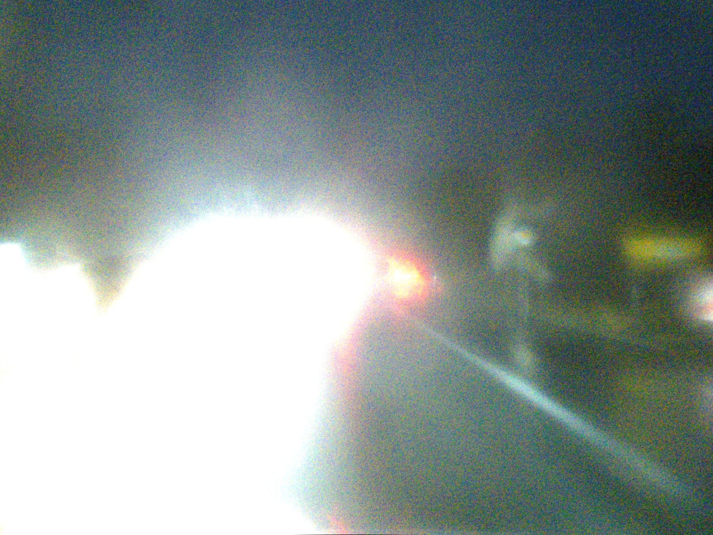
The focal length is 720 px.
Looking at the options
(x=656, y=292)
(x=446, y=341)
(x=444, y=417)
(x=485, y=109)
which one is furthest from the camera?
(x=485, y=109)

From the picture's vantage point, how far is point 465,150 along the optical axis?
89.0 feet

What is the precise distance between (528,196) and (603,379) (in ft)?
32.7

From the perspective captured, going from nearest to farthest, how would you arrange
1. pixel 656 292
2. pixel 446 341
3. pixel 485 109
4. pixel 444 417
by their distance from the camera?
pixel 444 417, pixel 446 341, pixel 656 292, pixel 485 109

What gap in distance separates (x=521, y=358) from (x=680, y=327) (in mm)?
13688

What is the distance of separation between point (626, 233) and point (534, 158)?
972 cm

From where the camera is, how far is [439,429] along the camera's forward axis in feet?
22.5

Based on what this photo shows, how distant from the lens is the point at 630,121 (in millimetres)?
18305

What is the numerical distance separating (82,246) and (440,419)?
6833mm

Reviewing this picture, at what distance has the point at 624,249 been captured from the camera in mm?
18532

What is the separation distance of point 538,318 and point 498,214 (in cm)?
398

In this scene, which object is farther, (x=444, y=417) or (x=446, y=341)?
(x=446, y=341)

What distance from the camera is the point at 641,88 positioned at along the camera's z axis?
712 inches

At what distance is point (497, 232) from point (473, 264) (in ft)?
4.83

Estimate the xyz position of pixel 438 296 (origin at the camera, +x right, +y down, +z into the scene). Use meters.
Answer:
(6.24, 2.10, 54.71)

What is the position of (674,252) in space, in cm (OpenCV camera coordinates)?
(808, -37, 1839)

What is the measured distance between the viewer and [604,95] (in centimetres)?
1835

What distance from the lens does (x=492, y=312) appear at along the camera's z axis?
2724 centimetres

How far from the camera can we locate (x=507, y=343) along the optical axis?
27.3 m

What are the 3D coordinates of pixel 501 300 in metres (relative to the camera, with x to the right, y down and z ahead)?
(5.51, 1.17, 27.27)

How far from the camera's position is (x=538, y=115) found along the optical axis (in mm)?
26539

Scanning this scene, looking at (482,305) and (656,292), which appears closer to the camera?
(656,292)
